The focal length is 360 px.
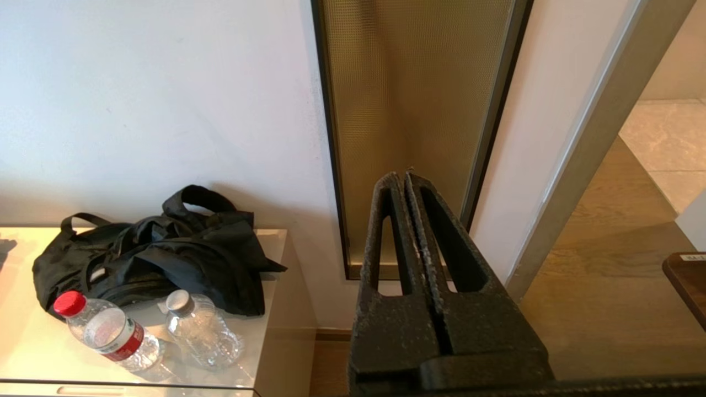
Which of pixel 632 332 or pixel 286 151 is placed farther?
pixel 632 332

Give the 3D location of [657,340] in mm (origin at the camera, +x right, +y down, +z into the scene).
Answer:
(960, 446, 1122)

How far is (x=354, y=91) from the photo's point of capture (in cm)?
52.0

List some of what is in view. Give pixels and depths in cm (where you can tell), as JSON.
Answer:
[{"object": "bronze mesh wall strip", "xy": [408, 110]}, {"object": "black bag", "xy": [155, 253], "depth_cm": 56.7}]

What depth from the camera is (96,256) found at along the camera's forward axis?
0.686 meters

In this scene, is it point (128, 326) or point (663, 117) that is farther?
point (663, 117)

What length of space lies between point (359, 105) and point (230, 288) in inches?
14.89

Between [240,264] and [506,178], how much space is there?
49.2 cm

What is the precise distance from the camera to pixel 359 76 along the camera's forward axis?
501 mm

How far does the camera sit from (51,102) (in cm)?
60.8

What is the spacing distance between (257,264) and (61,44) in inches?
18.13

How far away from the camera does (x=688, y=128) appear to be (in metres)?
1.793

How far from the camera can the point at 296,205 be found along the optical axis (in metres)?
0.737

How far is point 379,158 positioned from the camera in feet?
2.023

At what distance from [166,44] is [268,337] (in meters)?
0.535

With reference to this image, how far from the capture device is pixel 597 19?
0.403m

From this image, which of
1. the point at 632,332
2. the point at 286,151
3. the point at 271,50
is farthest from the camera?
the point at 632,332

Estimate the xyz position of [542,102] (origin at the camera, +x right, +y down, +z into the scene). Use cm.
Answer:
(25.8, -13.5, 48.9)
